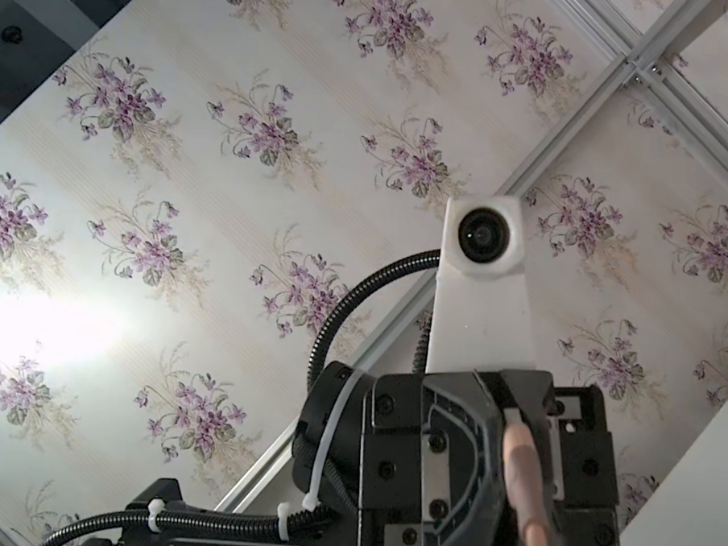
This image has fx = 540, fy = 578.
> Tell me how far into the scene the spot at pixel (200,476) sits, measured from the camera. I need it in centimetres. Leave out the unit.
74.3
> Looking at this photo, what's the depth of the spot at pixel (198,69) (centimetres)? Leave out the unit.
78.5
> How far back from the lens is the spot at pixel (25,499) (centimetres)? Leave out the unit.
76.0
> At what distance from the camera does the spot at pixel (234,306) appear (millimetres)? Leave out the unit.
759
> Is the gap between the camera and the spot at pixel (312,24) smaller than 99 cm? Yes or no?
Yes
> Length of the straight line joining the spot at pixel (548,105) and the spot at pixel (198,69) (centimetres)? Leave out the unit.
48.6
